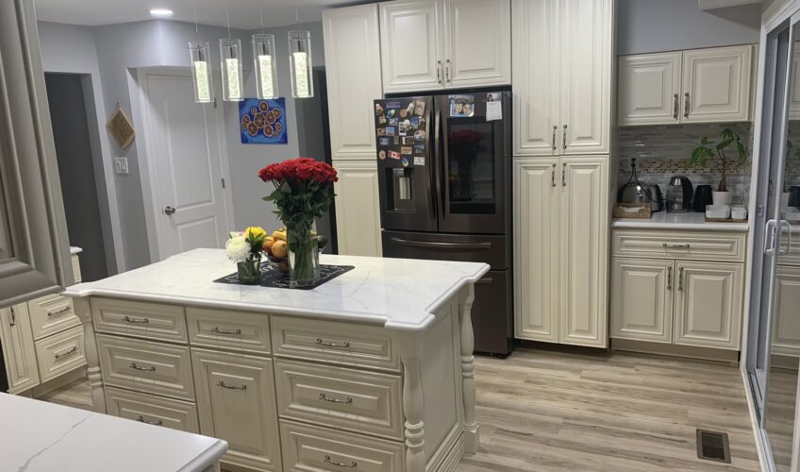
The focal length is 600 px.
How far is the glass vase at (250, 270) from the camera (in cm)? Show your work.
Edges: (250, 256), (250, 284)
Physical size ~ 12.8 cm
Apparent size = 284 - 256 = 28 px
Distance from the camera = focal length * physical size / apparent size = 600 * 12.8 / 28 = 274.3 cm
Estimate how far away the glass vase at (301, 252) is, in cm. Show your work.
Edges: (301, 223), (304, 287)
Physical size ~ 28.2 cm
Apparent size = sqrt((304 - 301)**2 + (287 - 223)**2) = 64 px
Distance from the camera = focal length * physical size / apparent size = 600 * 28.2 / 64 = 264.4 cm
